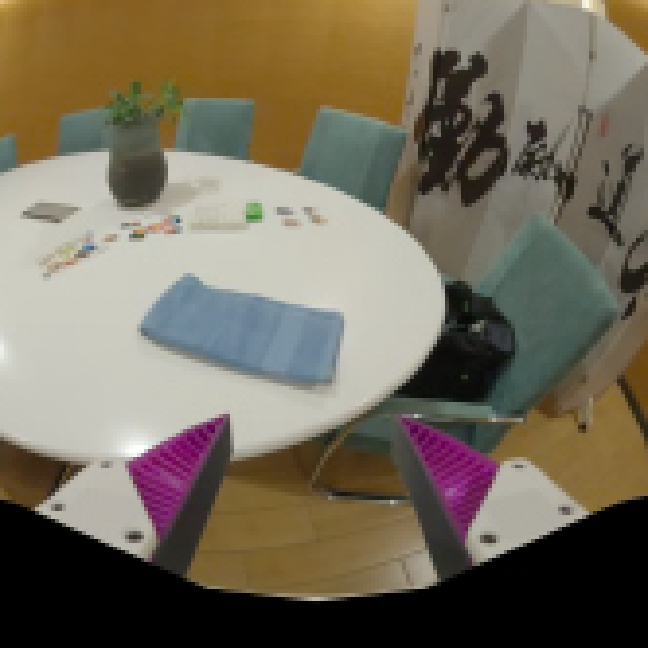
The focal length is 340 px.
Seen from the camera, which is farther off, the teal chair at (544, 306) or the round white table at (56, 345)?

the teal chair

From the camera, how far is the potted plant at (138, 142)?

77.3 cm

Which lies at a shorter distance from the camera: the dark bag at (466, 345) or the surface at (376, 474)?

the dark bag at (466, 345)

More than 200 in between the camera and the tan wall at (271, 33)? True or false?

false

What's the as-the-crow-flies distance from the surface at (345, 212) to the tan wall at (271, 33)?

236.8 cm

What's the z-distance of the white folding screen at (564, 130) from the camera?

96.0 cm

